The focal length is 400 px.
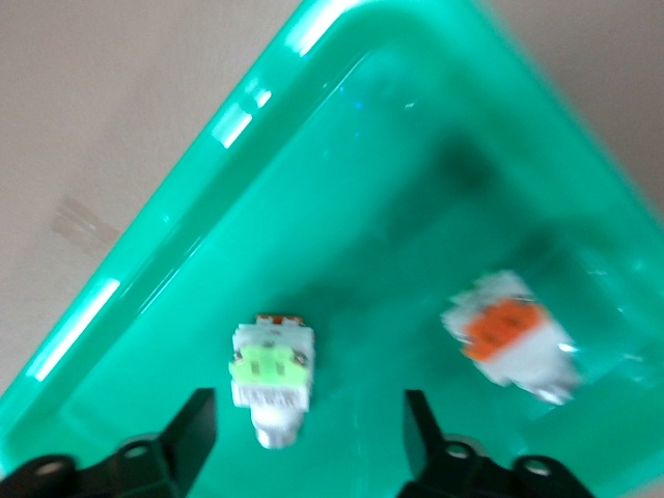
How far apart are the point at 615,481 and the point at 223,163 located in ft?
0.804

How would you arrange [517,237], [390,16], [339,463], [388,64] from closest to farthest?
[390,16] → [388,64] → [517,237] → [339,463]

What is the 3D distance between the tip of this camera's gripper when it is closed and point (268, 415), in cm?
4.3

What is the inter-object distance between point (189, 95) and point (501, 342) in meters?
0.172

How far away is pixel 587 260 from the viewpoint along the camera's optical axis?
7.23 inches

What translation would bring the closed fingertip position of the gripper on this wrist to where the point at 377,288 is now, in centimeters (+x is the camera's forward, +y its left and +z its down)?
(3.5, -3.1, -4.5)

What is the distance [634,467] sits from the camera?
20.0cm

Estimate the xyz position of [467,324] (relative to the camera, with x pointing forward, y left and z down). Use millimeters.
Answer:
(182, -60, 32)

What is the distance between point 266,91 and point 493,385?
0.185 metres

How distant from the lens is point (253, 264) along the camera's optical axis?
0.649ft

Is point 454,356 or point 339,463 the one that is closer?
point 454,356

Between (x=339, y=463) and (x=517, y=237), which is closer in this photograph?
(x=517, y=237)

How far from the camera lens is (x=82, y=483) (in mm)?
103

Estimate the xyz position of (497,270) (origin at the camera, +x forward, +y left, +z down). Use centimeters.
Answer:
(19.1, -7.7, 0.8)

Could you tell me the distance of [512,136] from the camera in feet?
0.494

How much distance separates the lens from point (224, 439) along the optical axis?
0.807ft

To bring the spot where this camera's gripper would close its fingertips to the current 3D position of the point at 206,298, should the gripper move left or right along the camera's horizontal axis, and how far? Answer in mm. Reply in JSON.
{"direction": "left", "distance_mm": 56}

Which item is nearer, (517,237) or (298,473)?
(517,237)

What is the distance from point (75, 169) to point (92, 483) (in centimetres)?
14.2

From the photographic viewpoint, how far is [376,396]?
22.5cm

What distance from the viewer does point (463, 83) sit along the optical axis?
0.479ft

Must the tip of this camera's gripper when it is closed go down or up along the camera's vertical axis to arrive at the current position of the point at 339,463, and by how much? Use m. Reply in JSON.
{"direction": "down", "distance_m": 0.067}

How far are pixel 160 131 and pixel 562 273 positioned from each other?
19.6 cm

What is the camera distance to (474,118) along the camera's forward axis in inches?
6.23

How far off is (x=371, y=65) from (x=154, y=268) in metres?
0.135

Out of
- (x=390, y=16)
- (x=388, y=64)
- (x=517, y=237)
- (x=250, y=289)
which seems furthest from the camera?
(x=250, y=289)

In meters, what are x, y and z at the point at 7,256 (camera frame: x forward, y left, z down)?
(0.207, 0.170, 0.002)
